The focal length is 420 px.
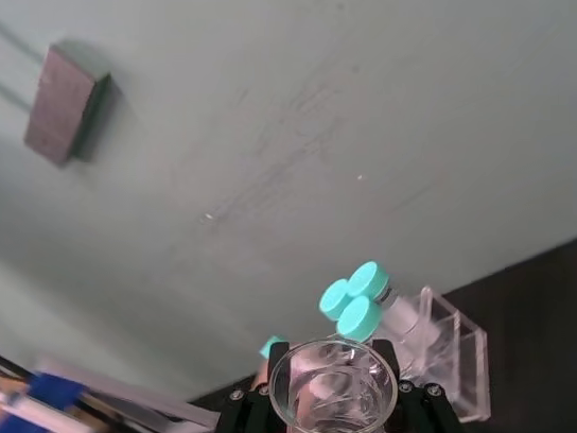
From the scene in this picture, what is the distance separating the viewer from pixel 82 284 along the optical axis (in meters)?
1.271

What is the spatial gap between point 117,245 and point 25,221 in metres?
0.277

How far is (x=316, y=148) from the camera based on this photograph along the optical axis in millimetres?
700

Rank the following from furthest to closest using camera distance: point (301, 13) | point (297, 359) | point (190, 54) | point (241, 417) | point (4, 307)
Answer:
1. point (4, 307)
2. point (190, 54)
3. point (301, 13)
4. point (297, 359)
5. point (241, 417)

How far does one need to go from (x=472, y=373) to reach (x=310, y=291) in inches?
25.30

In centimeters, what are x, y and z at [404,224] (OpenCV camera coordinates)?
(21.0, 1.4, 75.1)

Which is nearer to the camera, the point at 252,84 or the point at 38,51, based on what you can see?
the point at 252,84

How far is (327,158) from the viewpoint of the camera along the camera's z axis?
2.319ft

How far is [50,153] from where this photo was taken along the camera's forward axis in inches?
33.51

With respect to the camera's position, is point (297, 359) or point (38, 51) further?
point (38, 51)

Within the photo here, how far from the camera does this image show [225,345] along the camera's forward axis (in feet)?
4.146

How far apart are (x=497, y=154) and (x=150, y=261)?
837 millimetres

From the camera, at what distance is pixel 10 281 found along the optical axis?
1408 millimetres

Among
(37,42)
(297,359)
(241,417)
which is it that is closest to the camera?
(241,417)

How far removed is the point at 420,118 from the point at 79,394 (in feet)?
2.160

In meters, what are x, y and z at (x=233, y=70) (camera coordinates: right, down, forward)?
(-0.085, -0.228, 0.649)

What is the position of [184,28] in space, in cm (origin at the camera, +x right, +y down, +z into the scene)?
(-15.8, -28.5, 62.6)

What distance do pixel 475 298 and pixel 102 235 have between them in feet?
3.056

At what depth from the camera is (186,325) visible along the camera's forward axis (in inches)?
49.20

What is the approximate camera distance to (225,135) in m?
0.738

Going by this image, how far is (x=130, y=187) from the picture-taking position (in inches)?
35.67

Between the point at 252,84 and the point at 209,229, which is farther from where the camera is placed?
the point at 209,229

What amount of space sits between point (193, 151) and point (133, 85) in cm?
15.2
